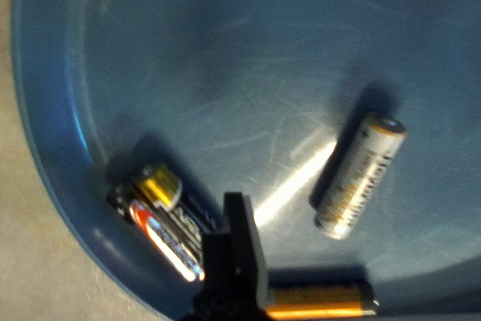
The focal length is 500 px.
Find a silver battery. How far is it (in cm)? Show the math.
Location: (357, 176)
Edge pixels: (324, 233), (390, 117)
Size in pixels = √((390 − 324)² + (233 − 117)²) = 133 px
Real size ≈ 4.9 cm
Depth = focal length × real size / size in pixels = 500 × 4.9 / 133 = 18.4 cm
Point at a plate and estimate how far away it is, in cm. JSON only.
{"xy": [209, 27], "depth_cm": 16.1}
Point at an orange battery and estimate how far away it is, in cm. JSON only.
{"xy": [322, 301], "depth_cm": 21.5}
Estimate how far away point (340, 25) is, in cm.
15.9
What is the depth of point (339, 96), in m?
0.172
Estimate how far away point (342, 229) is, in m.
0.190
